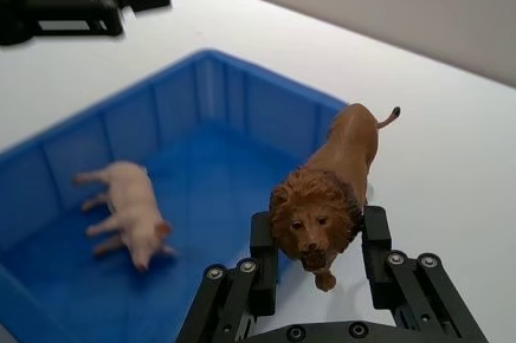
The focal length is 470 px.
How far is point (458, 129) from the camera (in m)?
0.47
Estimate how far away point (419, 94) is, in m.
0.52
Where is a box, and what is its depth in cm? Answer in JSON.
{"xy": [36, 167], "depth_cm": 30.8}
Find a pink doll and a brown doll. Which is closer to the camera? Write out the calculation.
Pink doll: pixel (124, 207), depth ≈ 31.3 cm
Brown doll: pixel (336, 176), depth ≈ 17.0 cm
Depths: 17.0 < 31.3
Closer: brown doll
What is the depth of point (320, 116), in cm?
37.3
